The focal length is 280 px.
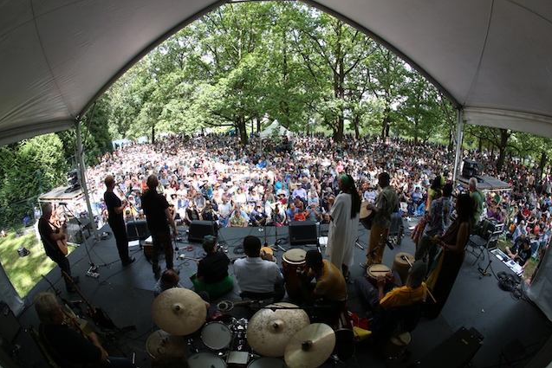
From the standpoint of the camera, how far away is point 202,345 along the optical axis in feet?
11.0

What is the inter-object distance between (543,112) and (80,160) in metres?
7.82

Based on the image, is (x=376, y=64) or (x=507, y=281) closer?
(x=507, y=281)

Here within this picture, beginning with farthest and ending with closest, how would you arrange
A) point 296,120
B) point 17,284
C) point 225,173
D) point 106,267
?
point 296,120
point 225,173
point 17,284
point 106,267

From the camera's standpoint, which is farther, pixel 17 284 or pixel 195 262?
pixel 17 284

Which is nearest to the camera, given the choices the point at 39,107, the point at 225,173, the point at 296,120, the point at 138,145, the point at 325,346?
the point at 325,346

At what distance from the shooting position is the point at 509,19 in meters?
3.03

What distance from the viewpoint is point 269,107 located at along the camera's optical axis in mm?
15842

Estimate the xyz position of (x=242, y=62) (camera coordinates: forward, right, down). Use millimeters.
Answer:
(15800, -1892, -6792)

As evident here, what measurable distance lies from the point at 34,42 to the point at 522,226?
11415mm

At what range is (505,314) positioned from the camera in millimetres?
3898

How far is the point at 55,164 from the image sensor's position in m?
16.7

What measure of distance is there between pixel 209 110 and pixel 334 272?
14693mm

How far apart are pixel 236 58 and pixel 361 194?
1276 cm

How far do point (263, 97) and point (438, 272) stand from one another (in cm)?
1422

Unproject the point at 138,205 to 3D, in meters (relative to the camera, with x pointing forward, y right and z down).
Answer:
(9.35, -4.57, 0.72)

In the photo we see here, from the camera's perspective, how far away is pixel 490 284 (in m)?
4.48

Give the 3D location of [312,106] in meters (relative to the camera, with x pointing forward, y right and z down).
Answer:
(17.06, 2.20, -4.66)

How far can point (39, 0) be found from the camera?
262 cm

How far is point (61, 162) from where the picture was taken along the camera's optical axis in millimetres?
17307

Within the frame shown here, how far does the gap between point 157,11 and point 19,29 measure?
74.6 inches

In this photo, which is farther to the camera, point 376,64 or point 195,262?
point 376,64

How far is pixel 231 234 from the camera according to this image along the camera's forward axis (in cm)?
607
